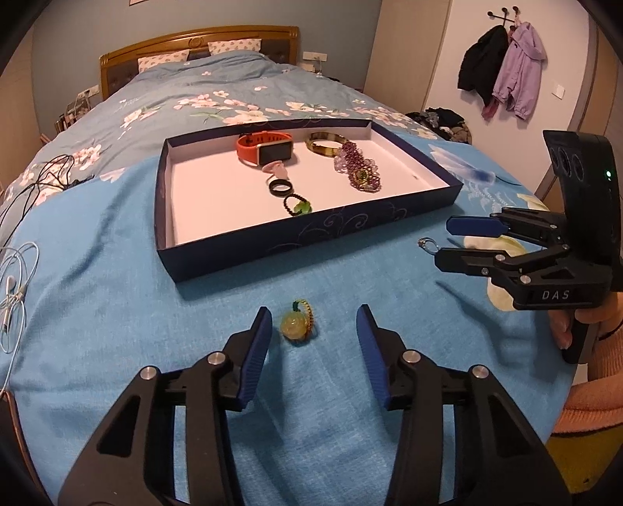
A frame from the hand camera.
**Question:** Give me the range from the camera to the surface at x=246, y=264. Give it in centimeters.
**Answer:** Around 15.8 cm

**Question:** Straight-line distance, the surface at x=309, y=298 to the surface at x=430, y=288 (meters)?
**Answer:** Around 0.093 m

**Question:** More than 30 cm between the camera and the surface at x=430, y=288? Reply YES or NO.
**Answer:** NO

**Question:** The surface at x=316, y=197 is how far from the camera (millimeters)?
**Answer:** Around 217 mm

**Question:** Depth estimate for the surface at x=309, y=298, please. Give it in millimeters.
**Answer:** Around 148 mm

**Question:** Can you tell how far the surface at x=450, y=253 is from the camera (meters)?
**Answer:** Around 0.148 m

